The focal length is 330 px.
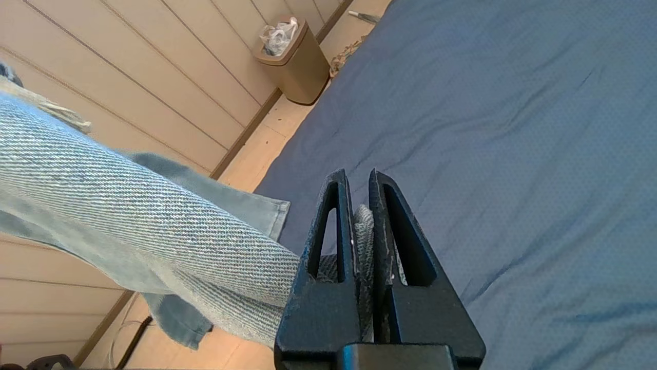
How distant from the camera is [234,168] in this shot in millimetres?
1633

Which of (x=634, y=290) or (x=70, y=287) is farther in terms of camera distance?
(x=70, y=287)

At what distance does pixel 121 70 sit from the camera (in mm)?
1065

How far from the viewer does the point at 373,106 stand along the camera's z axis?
0.646m

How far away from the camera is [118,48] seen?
1032 mm

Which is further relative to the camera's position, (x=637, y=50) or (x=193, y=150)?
(x=193, y=150)

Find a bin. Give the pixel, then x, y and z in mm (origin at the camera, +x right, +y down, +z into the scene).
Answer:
[293,62], at (-152, -506, 1345)

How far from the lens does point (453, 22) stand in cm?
63.8

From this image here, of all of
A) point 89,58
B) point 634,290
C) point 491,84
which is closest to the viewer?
point 634,290

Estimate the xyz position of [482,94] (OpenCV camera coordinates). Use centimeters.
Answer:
(26.6, -15.8, 56.6)

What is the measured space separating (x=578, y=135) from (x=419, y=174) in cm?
23.9

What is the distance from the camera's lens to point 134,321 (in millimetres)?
1434

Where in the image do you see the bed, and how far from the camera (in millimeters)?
[513,129], 525 millimeters

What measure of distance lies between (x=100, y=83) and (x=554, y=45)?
1232 millimetres

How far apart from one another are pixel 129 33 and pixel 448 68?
1.004 meters

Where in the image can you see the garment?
(128, 205)

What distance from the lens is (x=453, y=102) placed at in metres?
0.582

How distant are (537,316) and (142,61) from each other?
4.213 ft

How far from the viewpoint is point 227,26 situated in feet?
4.150

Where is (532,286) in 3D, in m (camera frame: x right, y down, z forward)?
(0.276, 0.138, 0.438)
